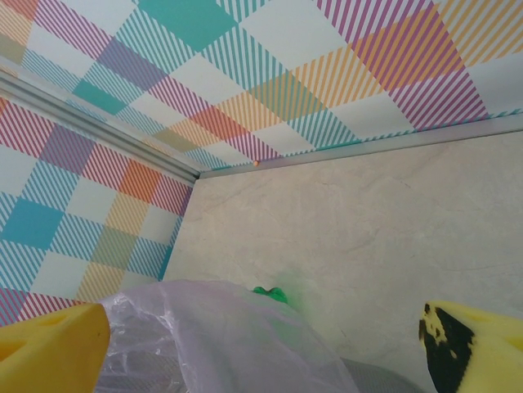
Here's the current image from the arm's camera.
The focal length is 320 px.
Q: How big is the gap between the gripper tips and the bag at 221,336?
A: Around 0.057 metres, I'd say.
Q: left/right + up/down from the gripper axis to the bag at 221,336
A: Move the gripper 0.018 metres left and 0.044 metres down.
